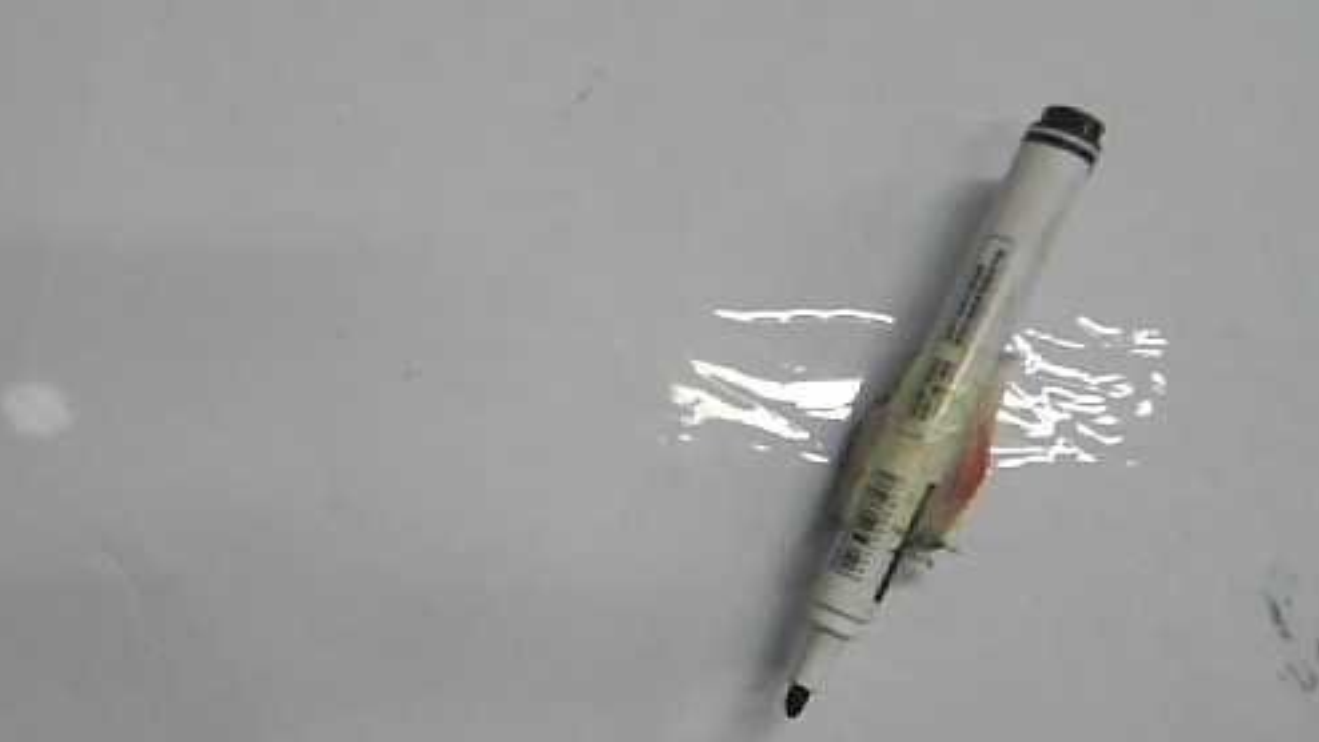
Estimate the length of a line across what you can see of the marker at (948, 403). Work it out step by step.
Physical span ~ 12.9 cm
Opposite edges: (791, 682), (1102, 131)
Span in pixels = sqrt((1102 - 791)**2 + (682 - 131)**2) = 633 px
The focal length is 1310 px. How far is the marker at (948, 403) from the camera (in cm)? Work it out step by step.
Depth = focal length * physical span / span in pixels = 1310 * 12.9 / 633 = 26.7 cm
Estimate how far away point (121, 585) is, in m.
0.298
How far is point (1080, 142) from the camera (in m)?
0.263
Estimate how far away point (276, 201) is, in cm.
28.9
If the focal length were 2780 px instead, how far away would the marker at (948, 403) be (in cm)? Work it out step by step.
Depth = focal length * physical span / span in pixels = 2780 * 12.9 / 633 = 56.7 cm
